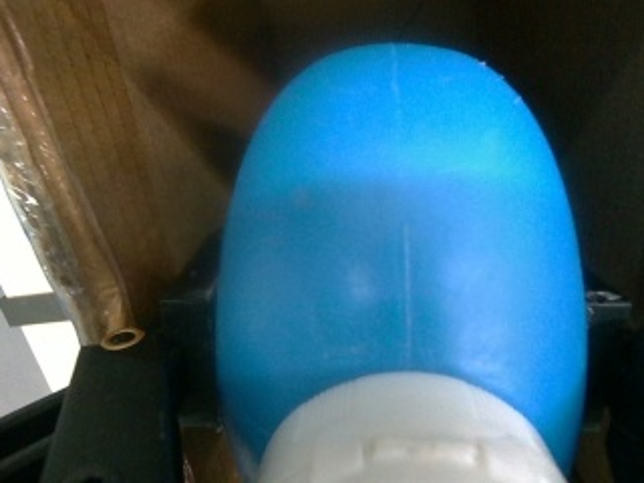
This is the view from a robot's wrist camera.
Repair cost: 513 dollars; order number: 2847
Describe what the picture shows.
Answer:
A smooth blue bottle with a white cap fills the middle of the view, with brown surfaces behind it and black parts on either side.
So how far away from us is the spot at pixel (445, 363) in this picture?
Answer:
roughly 0.059 m
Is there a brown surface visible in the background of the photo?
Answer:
Yes, there is.
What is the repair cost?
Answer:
The repair cost is 513 dollars.
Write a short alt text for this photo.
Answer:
Close-up from above of a rounded blue bottle with a white cap.
How much distance separates the camera from the blue bottle at pixel (397, 262)?
Answer:
roughly 0.060 m
The spot at pixel (524, 238) is how far from the camera?
Answer:
roughly 0.063 m
